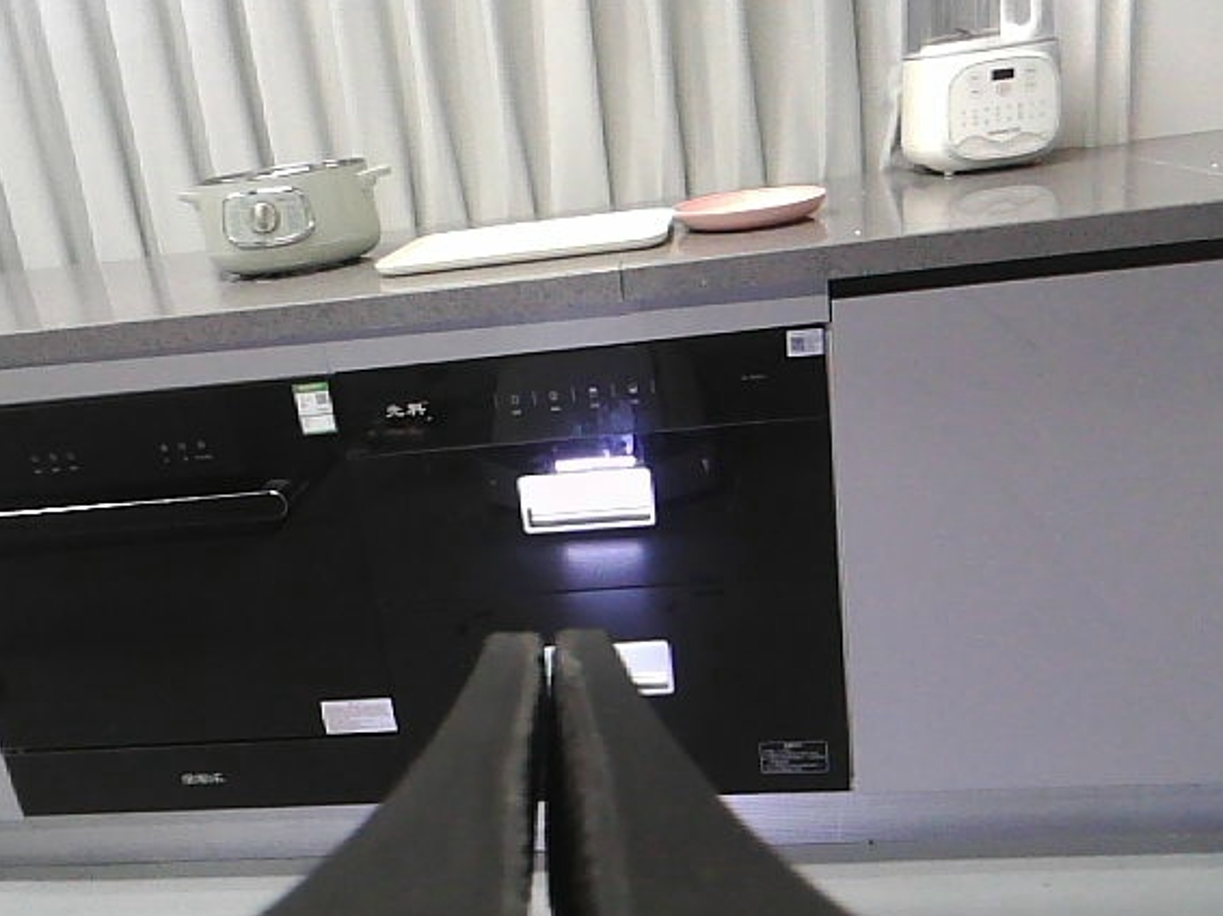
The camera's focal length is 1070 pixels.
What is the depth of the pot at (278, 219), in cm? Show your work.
Actual span ≈ 23.5 cm
Edge pixels: (203, 232), (374, 203)
Span in the image = sqrt((374 - 203)^2 + (232 - 203)^2) = 173 px
Depth = focal length * actual span / span in the image = 1070 * 23.5 / 173 = 145.3 cm
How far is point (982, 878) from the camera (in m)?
1.406
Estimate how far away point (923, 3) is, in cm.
161.0
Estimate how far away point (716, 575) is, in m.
1.318
